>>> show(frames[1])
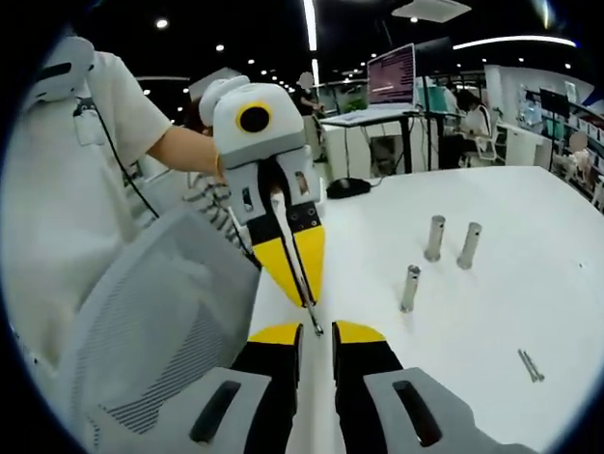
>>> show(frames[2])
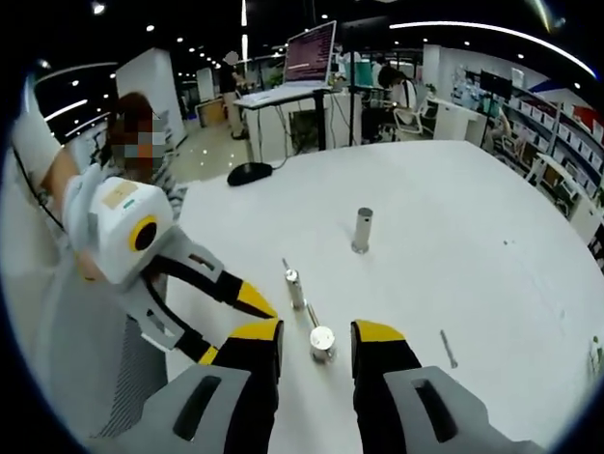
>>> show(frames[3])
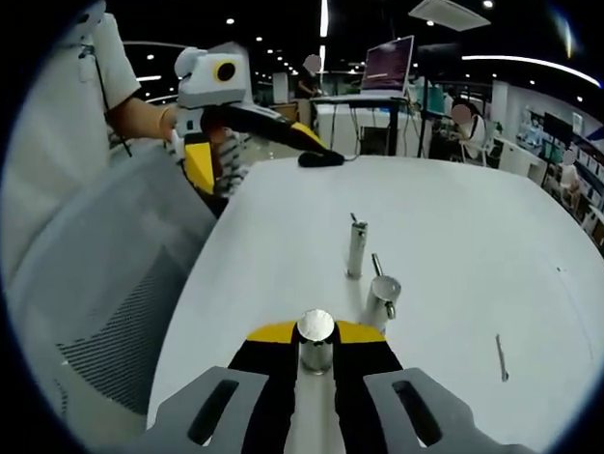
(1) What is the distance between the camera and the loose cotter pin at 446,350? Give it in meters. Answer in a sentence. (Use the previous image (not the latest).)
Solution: The photo places the loose cotter pin at 446,350 at a depth of 0.157 metres.
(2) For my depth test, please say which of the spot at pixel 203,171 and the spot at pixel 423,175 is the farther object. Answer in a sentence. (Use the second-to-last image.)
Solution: Of the spot at pixel 203,171 and the spot at pixel 423,175, the more remote from the camera is the spot at pixel 203,171.
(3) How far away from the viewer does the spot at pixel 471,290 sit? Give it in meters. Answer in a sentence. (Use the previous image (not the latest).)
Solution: The depth of the spot at pixel 471,290 is 0.204 metres.
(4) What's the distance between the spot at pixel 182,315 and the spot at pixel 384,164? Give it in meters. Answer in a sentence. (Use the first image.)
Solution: The actual distance between the spot at pixel 182,315 and the spot at pixel 384,164 is close to 2.676 metres.
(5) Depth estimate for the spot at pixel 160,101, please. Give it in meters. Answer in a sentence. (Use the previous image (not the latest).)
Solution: The range from the camera to the spot at pixel 160,101 is 2.475 metres.
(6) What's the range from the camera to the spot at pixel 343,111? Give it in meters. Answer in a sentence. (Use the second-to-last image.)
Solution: As far as I can tell, the spot at pixel 343,111 is 1.782 metres from the camera.
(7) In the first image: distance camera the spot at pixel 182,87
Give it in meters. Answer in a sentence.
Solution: From the lens, the spot at pixel 182,87 is about 2.984 metres away.
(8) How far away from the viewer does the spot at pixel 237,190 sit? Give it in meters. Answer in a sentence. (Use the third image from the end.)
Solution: The spot at pixel 237,190 sits 0.160 metres from the camera.
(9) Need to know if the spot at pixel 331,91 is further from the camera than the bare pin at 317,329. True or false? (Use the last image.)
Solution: true
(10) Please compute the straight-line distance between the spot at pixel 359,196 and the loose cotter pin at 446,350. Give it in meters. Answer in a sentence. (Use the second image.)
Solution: The segment joining the spot at pixel 359,196 and the loose cotter pin at 446,350 has a length of 0.306 metres.
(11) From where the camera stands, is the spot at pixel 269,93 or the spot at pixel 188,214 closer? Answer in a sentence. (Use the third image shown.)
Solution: Depth-wise, of the spot at pixel 269,93 and the spot at pixel 188,214, the nearer is the spot at pixel 188,214.
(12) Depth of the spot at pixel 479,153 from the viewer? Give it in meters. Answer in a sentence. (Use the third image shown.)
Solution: The spot at pixel 479,153 appears at a camera distance of 1.445 metres.
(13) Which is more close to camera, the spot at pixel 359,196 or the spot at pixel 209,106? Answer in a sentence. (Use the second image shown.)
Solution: Comparing the spot at pixel 359,196 with the spot at pixel 209,106, the nearer to the camera is the spot at pixel 359,196.
